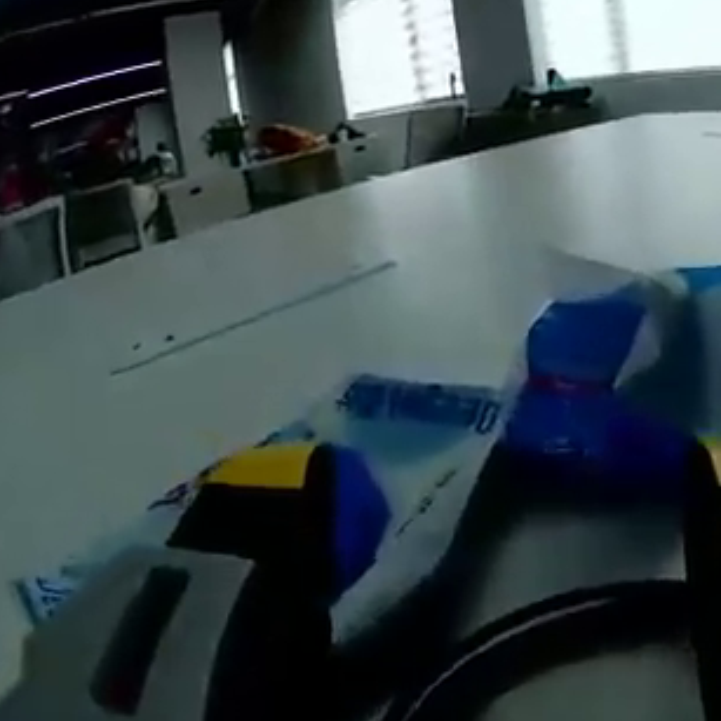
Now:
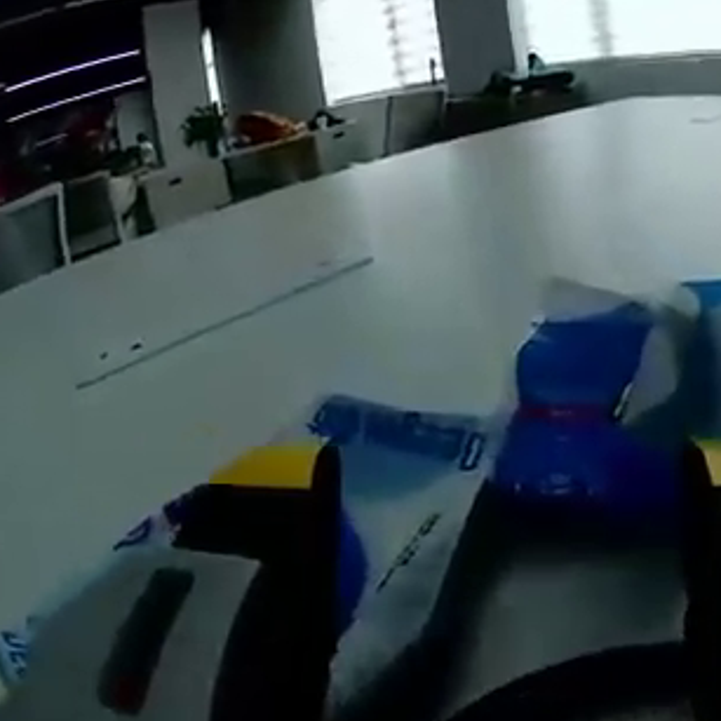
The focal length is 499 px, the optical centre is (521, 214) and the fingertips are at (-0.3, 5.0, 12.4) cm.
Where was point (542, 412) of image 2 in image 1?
[548, 383]
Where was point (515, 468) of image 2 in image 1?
[524, 431]
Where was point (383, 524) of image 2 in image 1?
[403, 483]
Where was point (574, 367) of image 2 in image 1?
[578, 345]
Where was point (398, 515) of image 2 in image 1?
[415, 475]
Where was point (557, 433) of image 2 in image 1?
[561, 400]
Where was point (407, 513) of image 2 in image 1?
[425, 472]
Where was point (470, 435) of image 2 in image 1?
[486, 404]
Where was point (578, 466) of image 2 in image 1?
[578, 429]
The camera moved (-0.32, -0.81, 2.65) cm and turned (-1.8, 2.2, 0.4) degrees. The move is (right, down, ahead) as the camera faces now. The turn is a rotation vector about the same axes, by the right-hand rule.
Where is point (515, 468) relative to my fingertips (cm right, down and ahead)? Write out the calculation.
Same point in image 1: (524, 431)
Lens distortion: too large to triangulate
Estimated depth ≈ 14.6 cm
Right of the camera ≈ -0.2 cm
Down from the camera ≈ 8.2 cm
Offset = (right, down, depth) − fingertips = (-0.2, 8.2, 14.6) − (-0.3, 5.0, 12.4) = (0.1, 3.2, 2.2) cm
If I closed now, would that point be between the fingertips? no
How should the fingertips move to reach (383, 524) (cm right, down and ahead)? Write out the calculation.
Same point in image 1: (403, 483)
Lens distortion: too large to triangulate
Estimated depth ≈ 13.7 cm
Right of the camera ≈ -4.5 cm
Down from the camera ≈ 10.3 cm
Offset = (right, down, depth) − fingertips = (-4.5, 10.3, 13.7) − (-0.3, 5.0, 12.4) = (-4.2, 5.3, 1.3) cm
If I closed now, would that point be between the fingertips? no
